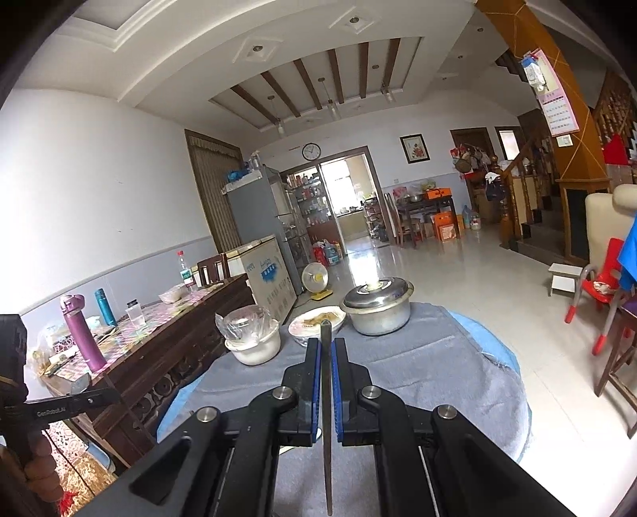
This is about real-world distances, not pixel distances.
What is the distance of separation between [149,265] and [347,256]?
3739 millimetres

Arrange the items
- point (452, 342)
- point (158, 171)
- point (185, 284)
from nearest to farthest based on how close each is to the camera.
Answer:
point (452, 342) → point (185, 284) → point (158, 171)

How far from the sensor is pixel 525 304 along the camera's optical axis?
137.6cm

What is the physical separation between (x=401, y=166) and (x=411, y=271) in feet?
8.29

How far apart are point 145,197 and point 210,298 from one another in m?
1.58

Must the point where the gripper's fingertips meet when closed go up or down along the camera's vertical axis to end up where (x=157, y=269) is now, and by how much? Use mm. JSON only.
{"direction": "up", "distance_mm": 131}

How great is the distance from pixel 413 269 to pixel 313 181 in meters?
2.86

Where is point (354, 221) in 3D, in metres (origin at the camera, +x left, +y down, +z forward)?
(-0.671, -1.257, 5.096)

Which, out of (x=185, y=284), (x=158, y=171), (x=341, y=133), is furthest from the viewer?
(x=341, y=133)

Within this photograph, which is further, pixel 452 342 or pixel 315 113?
pixel 315 113

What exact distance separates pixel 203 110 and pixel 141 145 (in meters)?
1.07

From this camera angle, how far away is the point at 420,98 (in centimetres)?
348.2

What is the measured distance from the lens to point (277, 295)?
2498 millimetres

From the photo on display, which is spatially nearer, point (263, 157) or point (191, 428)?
point (191, 428)

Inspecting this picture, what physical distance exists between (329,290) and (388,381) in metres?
2.62

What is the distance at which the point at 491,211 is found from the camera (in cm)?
370.6

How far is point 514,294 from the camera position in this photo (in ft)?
5.14

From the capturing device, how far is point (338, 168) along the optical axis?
4614 millimetres

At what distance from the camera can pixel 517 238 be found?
232.8 centimetres

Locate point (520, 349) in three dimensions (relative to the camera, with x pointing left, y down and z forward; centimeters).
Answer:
(-115.7, 40.1, 103.8)

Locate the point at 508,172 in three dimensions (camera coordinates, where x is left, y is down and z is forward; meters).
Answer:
(-2.273, -1.325, 2.129)

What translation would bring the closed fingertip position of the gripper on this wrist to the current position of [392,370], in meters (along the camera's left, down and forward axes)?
(-0.154, 0.163, 0.373)

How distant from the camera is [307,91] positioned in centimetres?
277.0

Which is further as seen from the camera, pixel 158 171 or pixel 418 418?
pixel 158 171

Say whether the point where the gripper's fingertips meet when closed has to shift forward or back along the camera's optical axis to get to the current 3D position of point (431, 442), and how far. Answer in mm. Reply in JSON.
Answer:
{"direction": "back", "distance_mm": 69}

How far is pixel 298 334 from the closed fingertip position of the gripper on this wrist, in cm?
65.0

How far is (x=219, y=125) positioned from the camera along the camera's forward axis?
280.4cm
